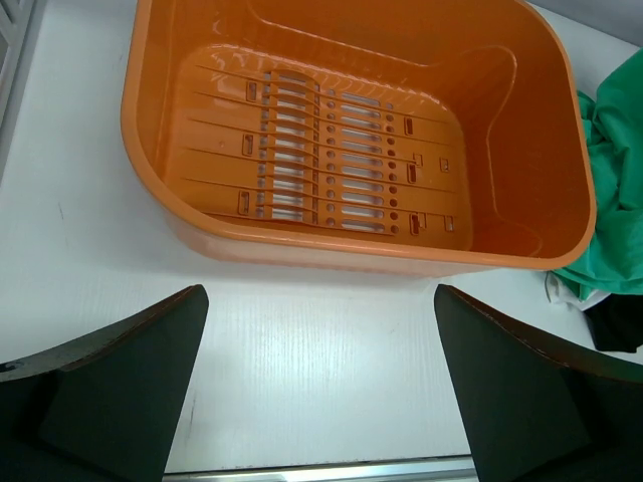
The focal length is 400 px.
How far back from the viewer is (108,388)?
8.3cm

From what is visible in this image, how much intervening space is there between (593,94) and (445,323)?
28.76 inches

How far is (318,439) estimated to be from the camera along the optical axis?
0.381 m

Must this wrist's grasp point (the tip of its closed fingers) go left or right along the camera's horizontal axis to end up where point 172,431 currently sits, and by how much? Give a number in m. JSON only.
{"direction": "left", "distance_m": 0.045}

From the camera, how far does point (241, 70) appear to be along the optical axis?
1.393 ft

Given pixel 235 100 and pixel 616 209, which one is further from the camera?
pixel 616 209

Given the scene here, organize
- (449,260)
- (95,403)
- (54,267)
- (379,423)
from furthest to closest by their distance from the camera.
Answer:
(379,423) → (54,267) → (449,260) → (95,403)

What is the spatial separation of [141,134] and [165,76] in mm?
138

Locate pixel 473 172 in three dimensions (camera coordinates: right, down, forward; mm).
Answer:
(183, -92, 482)

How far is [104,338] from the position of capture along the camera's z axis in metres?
0.092

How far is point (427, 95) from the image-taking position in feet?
1.646

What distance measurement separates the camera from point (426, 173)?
478 millimetres

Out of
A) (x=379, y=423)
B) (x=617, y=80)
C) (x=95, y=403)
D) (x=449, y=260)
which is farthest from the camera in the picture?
(x=617, y=80)

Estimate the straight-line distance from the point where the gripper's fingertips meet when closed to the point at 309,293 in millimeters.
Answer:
266

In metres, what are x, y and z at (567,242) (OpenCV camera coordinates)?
(0.211, -0.004, 0.339)

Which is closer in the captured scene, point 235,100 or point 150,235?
point 150,235

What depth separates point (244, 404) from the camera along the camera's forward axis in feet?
1.203

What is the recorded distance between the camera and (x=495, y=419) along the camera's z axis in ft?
0.319

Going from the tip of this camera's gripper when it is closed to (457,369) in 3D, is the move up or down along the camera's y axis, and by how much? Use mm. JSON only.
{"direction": "down", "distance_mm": 22}

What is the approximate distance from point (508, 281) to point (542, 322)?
70 millimetres

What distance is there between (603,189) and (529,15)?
26.1 cm

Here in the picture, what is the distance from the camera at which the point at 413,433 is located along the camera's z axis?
1.358 feet

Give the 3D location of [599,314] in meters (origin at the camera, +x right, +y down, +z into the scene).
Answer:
(0.371, 0.091, 0.525)

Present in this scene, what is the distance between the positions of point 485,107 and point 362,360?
0.327 m

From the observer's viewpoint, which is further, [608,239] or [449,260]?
[608,239]

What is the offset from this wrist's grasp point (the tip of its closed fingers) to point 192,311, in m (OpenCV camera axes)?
(-0.043, 0.005, -0.015)

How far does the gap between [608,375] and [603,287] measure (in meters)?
0.512
